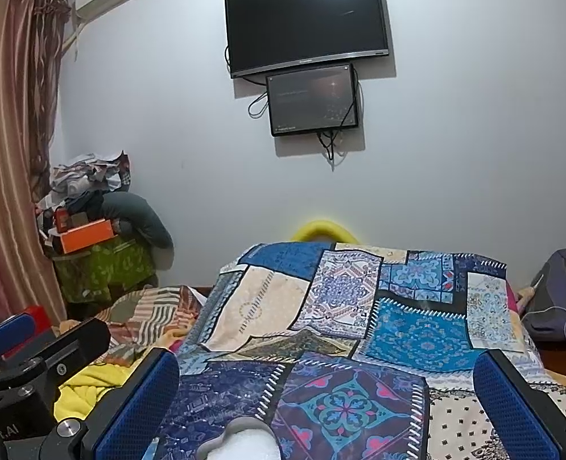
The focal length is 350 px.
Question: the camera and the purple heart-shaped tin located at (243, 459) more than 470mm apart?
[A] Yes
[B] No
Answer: B

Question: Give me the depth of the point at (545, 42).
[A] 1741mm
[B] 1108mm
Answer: B

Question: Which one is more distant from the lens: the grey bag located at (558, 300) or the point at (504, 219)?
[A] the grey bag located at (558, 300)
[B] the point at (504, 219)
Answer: B

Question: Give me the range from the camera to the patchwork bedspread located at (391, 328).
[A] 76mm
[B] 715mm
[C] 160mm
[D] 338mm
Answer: B

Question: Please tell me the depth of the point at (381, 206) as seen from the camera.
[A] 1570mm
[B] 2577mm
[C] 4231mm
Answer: A

